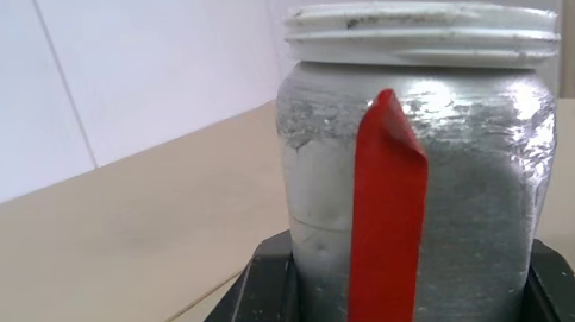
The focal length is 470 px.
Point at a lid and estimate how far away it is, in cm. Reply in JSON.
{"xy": [357, 33], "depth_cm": 5.9}
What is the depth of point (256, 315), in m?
0.066
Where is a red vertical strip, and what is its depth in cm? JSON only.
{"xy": [389, 162], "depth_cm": 5.9}
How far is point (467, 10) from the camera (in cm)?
5.8
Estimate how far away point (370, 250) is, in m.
0.062
